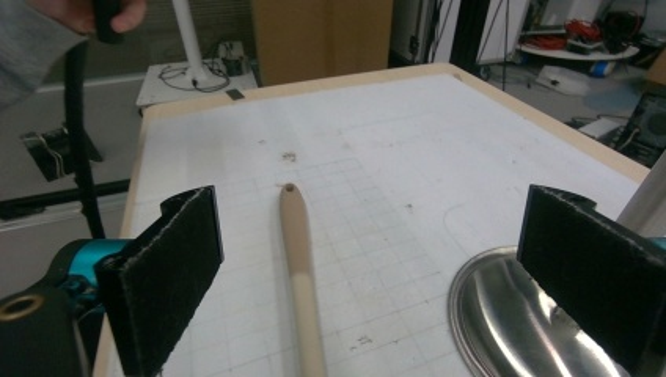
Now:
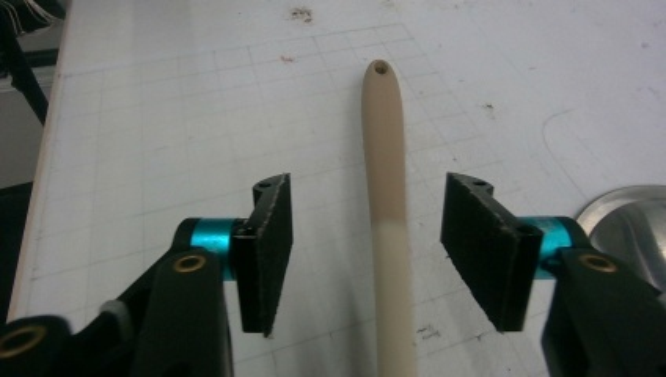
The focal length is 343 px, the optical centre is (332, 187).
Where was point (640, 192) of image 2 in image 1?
[502, 251]
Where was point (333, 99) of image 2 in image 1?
[309, 208]
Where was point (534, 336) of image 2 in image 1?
[429, 339]
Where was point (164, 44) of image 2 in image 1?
[200, 180]
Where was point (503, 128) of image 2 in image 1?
[418, 218]
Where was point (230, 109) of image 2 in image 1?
[242, 217]
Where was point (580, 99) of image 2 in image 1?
[469, 197]
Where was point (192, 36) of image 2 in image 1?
[218, 174]
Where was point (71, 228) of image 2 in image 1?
hidden
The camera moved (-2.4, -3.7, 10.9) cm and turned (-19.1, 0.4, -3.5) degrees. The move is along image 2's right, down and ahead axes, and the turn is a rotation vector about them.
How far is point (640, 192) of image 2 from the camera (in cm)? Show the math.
Same point in image 1: (502, 251)
Lens distortion: small
Corrected for the turn = (502, 251) rotated by (19.1, -0.4, 3.5) degrees = (497, 146)
Parallax in x = 497 − 640 = -143 px
Pixels from centre = 497 − 332 = 165 px
Depth = (focal length × move right − pixels from centre × move ahead) / parallax = (343 × (-2.4) − 165 × 10.9) / (-143) = (-823.2 − 1798.5) / (-143) = -2621.7 / (-143) = 18.3 cm
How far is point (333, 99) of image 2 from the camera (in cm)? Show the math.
Same point in image 1: (309, 208)
Lens distortion: small
Corrected for the turn = (309, 208) rotated by (19.1, -0.4, 3.5) degrees = (308, 90)
Parallax in x = 308 − 333 = -25 px
Pixels from centre = 308 − 332 = -24 px
Depth = (focal length × move right − pixels from centre × move ahead) / parallax = (343 × (-2.4) − (-24) × 10.9) / (-25) = (-823.2 − (-261.6)) / (-25) = -561.6 / (-25) = 22.5 cm
